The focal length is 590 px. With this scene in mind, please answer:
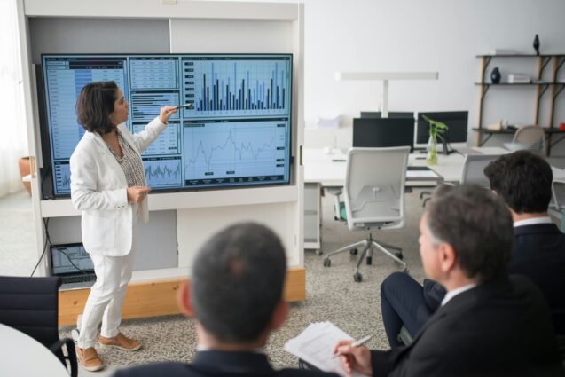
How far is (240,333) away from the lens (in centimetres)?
109

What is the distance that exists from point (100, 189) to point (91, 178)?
0.29 feet

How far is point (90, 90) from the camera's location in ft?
9.96

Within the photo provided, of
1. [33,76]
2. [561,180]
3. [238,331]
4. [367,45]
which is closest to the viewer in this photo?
[238,331]

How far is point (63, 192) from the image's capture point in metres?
3.52

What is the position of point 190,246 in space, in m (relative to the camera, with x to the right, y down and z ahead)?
(-0.62, 0.39, 3.97)

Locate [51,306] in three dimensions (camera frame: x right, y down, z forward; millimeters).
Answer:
(-921, 469, 2344)

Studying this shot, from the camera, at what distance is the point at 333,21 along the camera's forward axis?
26.4ft

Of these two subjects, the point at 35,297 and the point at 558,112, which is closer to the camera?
the point at 35,297

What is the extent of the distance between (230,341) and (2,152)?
710 centimetres

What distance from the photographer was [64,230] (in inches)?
147

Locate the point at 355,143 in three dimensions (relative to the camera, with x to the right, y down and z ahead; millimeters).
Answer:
(675, -420, 5469)

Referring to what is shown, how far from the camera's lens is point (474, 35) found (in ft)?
27.1

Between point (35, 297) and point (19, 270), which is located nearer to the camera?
point (35, 297)

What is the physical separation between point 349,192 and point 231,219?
1056 millimetres

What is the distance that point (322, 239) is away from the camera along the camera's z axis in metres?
5.66

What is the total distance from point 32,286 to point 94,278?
1.40 m

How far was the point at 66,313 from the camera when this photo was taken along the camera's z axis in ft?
12.0

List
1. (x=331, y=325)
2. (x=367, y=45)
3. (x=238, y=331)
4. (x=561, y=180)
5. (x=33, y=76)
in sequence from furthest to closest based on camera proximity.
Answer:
(x=367, y=45) → (x=561, y=180) → (x=33, y=76) → (x=331, y=325) → (x=238, y=331)

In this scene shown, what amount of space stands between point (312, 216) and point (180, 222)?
1519mm

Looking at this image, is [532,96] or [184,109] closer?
[184,109]

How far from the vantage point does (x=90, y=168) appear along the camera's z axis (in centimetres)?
302

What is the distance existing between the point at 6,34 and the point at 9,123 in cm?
110
